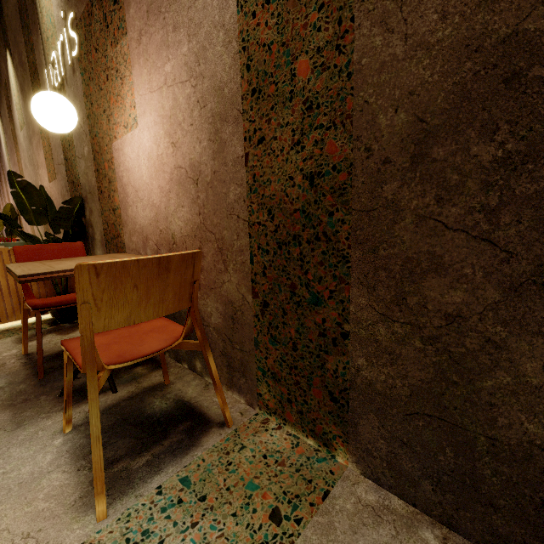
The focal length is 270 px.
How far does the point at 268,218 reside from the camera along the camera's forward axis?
1.14m

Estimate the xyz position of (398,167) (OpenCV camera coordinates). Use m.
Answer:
(0.36, -0.30, 0.78)

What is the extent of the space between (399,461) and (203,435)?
0.83m

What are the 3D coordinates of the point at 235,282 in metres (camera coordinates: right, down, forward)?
(-0.18, 0.05, 1.36)

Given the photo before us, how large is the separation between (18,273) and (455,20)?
180cm

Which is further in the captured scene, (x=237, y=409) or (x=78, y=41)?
(x=78, y=41)

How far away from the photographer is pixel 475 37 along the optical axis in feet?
2.06

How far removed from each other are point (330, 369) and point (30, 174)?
5970 mm

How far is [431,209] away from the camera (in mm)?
739

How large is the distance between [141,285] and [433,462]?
1114 mm

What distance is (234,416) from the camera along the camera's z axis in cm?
137

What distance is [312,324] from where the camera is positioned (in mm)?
1074

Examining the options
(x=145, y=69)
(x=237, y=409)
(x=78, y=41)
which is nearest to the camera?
(x=237, y=409)

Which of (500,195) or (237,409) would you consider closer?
(500,195)

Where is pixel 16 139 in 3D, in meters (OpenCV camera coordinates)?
(-4.68, -2.42, 4.98)

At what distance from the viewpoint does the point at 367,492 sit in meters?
0.96

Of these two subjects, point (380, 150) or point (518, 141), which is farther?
point (380, 150)

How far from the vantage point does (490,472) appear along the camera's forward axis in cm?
74

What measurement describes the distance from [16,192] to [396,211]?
316cm

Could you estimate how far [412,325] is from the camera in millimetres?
820

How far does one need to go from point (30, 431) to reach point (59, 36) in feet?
10.5

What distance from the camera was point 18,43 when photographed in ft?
12.1

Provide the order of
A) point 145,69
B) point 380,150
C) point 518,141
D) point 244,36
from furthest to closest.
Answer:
1. point 145,69
2. point 244,36
3. point 380,150
4. point 518,141
